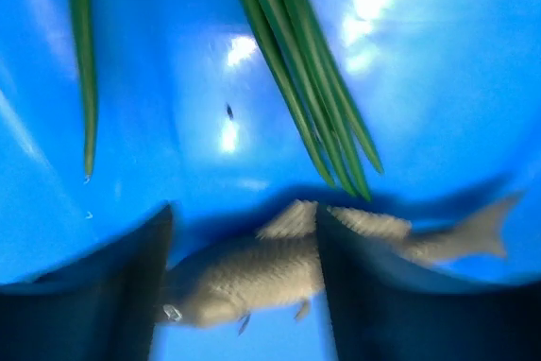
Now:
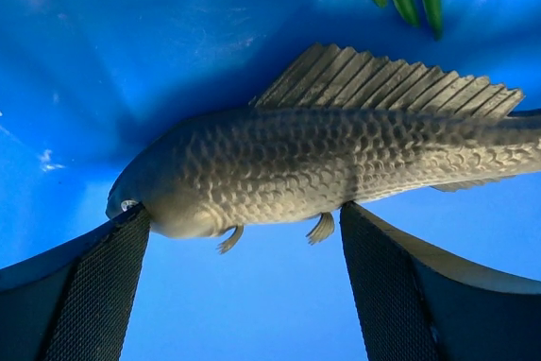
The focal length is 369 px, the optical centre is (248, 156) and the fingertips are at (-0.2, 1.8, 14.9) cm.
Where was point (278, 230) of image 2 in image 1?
[276, 314]
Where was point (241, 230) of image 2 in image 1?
[249, 317]
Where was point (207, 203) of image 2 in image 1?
[230, 301]
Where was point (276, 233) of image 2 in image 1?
[274, 317]
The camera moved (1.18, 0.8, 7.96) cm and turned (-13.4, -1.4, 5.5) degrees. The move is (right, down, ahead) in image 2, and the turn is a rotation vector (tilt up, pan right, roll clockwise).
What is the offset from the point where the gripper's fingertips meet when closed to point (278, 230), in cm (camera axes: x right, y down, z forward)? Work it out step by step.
Match in image 1: (276, 314)
Lens distortion: too large to triangulate
Depth ≈ 15.1 cm
Right of the camera = (x - centre x) · depth / focal length = (278 - 248) · 15.1 / 369 = 1.2 cm
Down from the camera = (y - centre y) · depth / focal length = (230 - 156) · 15.1 / 369 = 3.0 cm
Offset = (right, down, depth) - fingertips = (1.2, 3.0, 15.1) - (-0.2, 1.8, 14.9) = (1.4, 1.2, 0.2) cm
Between the fingers? yes
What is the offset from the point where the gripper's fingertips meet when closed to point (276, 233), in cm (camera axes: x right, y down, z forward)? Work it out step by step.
Match in image 1: (274, 317)
Lens distortion: too large to triangulate
Depth ≈ 15.0 cm
Right of the camera = (x - centre x) · depth / focal length = (276 - 248) · 15.0 / 369 = 1.1 cm
Down from the camera = (y - centre y) · depth / focal length = (233 - 156) · 15.0 / 369 = 3.1 cm
Offset = (right, down, depth) - fingertips = (1.1, 3.1, 15.0) - (-0.2, 1.8, 14.9) = (1.3, 1.3, 0.1) cm
Between the fingers? yes
